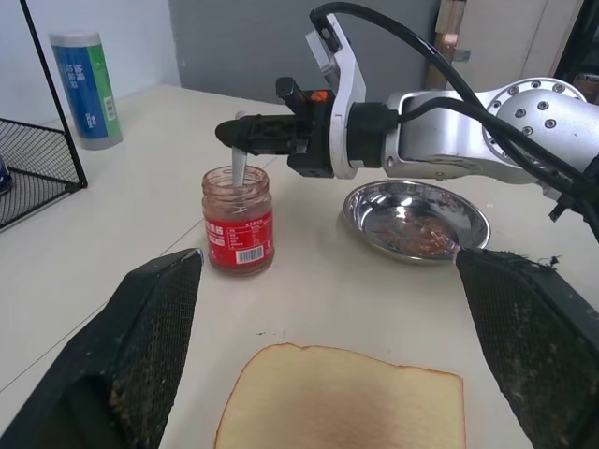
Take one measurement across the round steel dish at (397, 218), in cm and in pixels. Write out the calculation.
Actual size ~ 13.5 cm
Opposite edges: (344, 210), (489, 234)
Size in pixels = sqrt((489 - 344)**2 + (234 - 210)**2) = 147 px
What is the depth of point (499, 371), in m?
0.080
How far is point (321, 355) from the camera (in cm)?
23.7
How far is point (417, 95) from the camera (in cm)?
23.6
